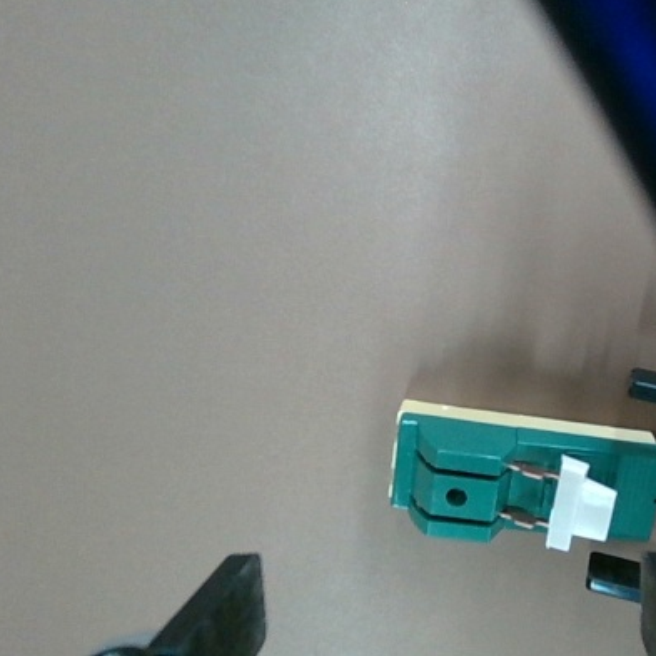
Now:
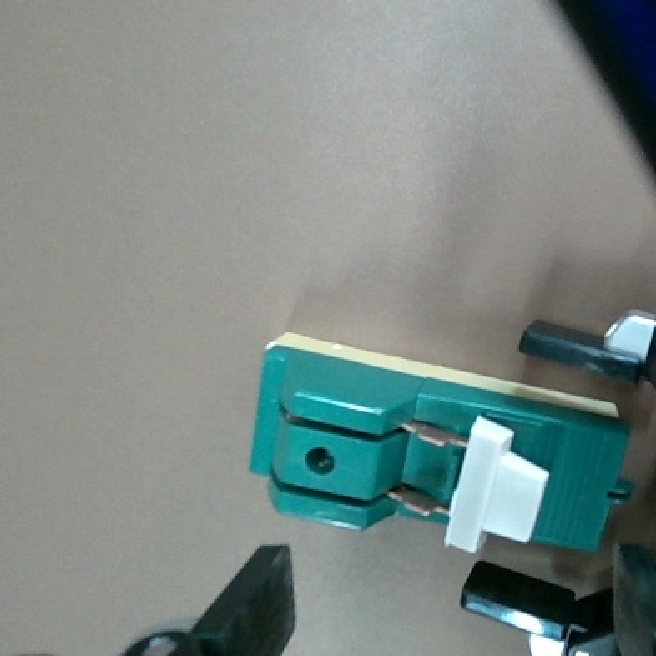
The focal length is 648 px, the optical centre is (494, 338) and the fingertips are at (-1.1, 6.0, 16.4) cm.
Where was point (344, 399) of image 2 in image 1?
[471, 451]
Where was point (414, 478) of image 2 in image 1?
[516, 501]
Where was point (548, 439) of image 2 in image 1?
[611, 467]
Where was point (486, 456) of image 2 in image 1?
[573, 483]
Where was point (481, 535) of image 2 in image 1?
[572, 538]
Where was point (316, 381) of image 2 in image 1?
[447, 439]
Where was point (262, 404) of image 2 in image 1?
[399, 457]
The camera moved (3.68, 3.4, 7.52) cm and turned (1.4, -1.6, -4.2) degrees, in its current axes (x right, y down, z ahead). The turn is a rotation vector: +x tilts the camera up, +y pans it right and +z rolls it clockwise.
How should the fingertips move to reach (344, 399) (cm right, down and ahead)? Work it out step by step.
In image 1: (471, 451)
Lens distortion: small
With the camera's turn undone = (471, 451) rotated by (-1.4, 1.6, 4.2) degrees = (480, 466)
Disparity in x = 480 − 344 = 136 px
Pixels from centre = 480 − 494 = -14 px
Depth = (focal length × move right − pixels from centre × move ahead) / disparity = (648 × 3.68 − (-14) × 7.52) / 136 = (2384.64 − (-105.28)) / 136 = 2489.92 / 136 = 18.3 cm
Right of the camera = (x − centre x) × depth / focal length = (344 − 494) × 18.3 / 648 = -4.2 cm
Down from the camera = (y − centre y) × depth / focal length = (399 − 338) × 18.3 / 648 = 1.7 cm
Offset = (right, down, depth) − fingertips = (-4.2, 1.7, 18.3) − (-1.1, 6.0, 16.4) = (-3.1, -4.3, 1.9) cm
Between the fingers? no
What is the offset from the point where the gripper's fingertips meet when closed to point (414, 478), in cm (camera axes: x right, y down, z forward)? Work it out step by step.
In image 1: (516, 501)
Lens distortion: small
With the camera's turn undone = (516, 501) rotated by (-1.4, 1.6, 4.2) degrees = (522, 520)
Disparity in x = 522 − 414 = 108 px
Pixels from centre = 522 − 494 = 28 px
Depth = (focal length × move right − pixels from centre × move ahead) / disparity = (648 × 3.68 − 28 × 7.52) / 108 = (2384.64 − 210.56) / 108 = 2174.08 / 108 = 20.1 cm
Right of the camera = (x − centre x) × depth / focal length = (414 − 494) × 20.1 / 648 = -2.5 cm
Down from the camera = (y − centre y) × depth / focal length = (478 − 338) × 20.1 / 648 = 4.3 cm
Offset = (right, down, depth) − fingertips = (-2.5, 4.3, 20.1) − (-1.1, 6.0, 16.4) = (-1.4, -1.7, 3.7) cm
Between the fingers? no
